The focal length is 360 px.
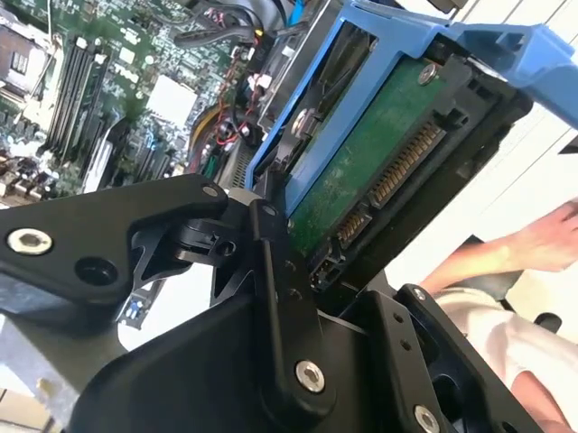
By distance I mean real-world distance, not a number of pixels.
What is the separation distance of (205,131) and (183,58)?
0.09 meters

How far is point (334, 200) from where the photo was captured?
0.12m

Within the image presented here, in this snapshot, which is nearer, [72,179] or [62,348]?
[62,348]

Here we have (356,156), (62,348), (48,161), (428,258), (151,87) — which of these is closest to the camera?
(62,348)

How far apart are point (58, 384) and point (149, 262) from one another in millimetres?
42

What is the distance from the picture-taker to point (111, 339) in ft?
0.22

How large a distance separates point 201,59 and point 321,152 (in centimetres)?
31.1

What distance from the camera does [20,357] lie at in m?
0.06

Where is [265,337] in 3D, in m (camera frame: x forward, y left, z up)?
(0.072, 0.005, -0.025)

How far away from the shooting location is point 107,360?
0.06 meters

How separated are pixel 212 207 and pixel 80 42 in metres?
0.37

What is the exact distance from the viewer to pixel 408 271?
551mm

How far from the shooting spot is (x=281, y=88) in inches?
13.05

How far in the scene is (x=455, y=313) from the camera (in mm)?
743

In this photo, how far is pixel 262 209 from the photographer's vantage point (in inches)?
4.46

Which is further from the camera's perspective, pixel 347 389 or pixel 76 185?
pixel 76 185

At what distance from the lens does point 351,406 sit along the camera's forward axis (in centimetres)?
7.3

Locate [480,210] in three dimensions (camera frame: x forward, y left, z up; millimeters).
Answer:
(496, -270, 6)

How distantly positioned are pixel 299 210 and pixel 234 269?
0.120ft

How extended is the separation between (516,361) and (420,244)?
0.33m

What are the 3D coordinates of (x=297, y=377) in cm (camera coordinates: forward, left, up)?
(6.3, -0.2, -2.9)

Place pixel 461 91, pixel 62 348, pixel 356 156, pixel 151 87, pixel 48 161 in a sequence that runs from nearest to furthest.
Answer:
1. pixel 62 348
2. pixel 461 91
3. pixel 356 156
4. pixel 151 87
5. pixel 48 161
